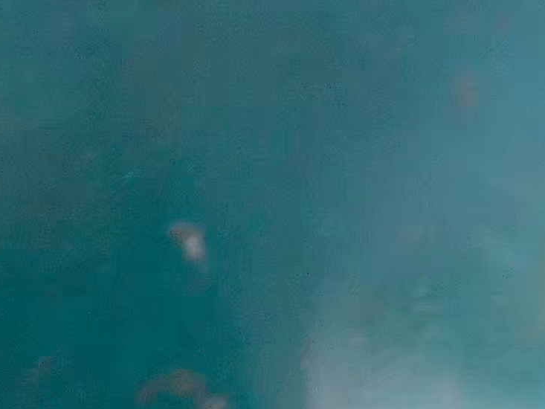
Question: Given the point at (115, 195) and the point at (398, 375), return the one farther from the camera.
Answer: the point at (398, 375)

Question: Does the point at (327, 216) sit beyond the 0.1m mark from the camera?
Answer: no

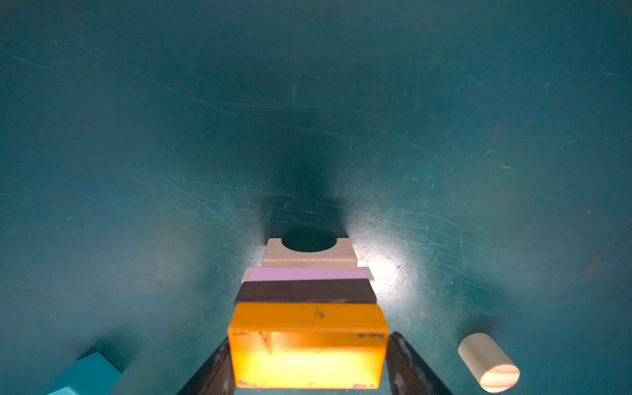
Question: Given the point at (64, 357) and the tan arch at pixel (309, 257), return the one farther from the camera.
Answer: the point at (64, 357)

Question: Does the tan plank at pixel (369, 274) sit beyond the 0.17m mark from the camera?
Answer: no

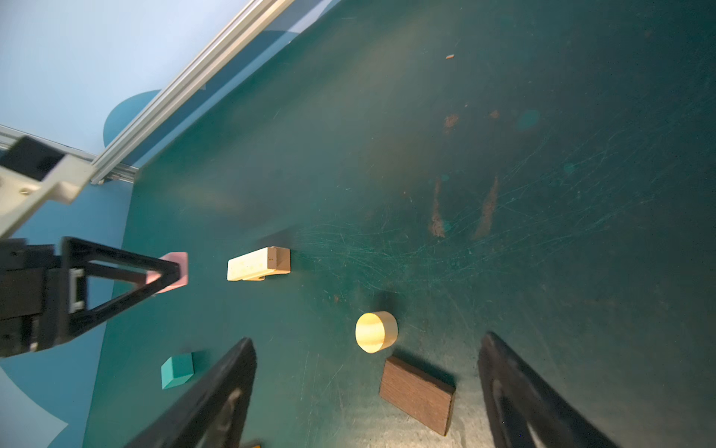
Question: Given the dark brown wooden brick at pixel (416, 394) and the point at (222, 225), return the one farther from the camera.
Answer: the point at (222, 225)

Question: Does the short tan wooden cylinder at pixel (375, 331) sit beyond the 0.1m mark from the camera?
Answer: yes

